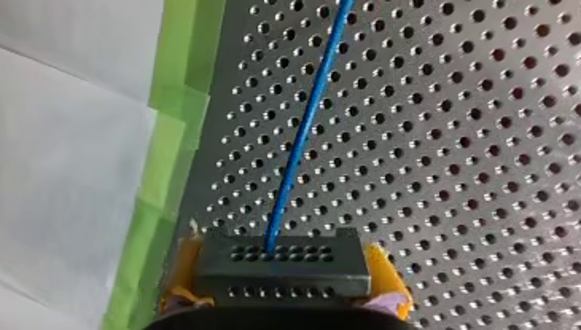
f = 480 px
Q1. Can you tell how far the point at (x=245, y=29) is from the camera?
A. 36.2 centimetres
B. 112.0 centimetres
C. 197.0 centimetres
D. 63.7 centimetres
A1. A

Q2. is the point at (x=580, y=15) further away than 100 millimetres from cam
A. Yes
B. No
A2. A

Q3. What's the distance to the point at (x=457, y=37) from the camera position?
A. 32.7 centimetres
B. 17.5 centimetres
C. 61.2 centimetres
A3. A

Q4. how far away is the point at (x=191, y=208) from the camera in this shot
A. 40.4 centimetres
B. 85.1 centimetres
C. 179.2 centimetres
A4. A

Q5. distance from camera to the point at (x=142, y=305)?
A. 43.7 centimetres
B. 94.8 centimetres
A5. A

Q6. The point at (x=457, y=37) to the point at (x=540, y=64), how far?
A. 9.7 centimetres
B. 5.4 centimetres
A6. B

